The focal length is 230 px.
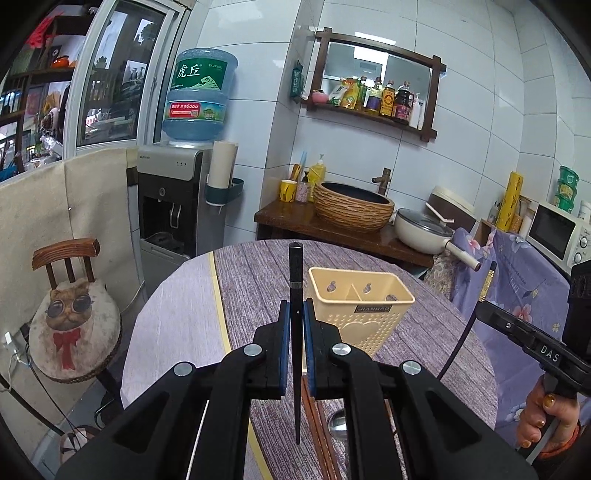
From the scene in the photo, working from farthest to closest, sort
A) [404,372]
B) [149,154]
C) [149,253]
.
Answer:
1. [149,253]
2. [149,154]
3. [404,372]

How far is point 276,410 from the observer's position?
24.7 cm

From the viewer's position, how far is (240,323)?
0.383 m

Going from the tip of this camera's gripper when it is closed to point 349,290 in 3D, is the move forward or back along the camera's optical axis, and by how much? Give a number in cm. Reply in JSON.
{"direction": "forward", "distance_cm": 19.6}

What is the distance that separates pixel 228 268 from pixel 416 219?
0.763 metres

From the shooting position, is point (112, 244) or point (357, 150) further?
point (357, 150)

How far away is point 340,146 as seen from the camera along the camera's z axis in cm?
116.5

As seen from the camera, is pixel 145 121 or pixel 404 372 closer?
pixel 404 372

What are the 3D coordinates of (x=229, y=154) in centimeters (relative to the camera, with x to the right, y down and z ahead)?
(-23.1, -32.4, 71.0)

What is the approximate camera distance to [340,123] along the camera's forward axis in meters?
1.112

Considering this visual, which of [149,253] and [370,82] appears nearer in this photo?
[149,253]

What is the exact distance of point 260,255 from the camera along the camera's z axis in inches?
24.18

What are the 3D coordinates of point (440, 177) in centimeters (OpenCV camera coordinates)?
(84.9, -41.5, 108.9)

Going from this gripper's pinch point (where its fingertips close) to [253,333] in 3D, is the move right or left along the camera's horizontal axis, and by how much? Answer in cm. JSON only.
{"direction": "left", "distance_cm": 7.5}

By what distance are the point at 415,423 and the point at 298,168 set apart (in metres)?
1.258

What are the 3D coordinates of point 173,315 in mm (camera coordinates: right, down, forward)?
(-223, 123, 354)

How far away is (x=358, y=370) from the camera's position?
2.64 inches

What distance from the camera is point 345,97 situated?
97.2 cm

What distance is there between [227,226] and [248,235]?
0.384ft

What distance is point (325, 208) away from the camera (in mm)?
939

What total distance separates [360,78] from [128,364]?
1425 millimetres

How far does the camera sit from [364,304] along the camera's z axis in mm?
255

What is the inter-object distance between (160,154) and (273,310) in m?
0.686

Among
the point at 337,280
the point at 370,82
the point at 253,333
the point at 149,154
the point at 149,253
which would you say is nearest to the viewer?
the point at 337,280

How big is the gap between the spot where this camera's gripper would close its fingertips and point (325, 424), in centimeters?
22.9

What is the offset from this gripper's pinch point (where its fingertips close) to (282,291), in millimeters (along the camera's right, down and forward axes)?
(-30, 61, 361)

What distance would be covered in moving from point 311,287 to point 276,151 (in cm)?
87.5
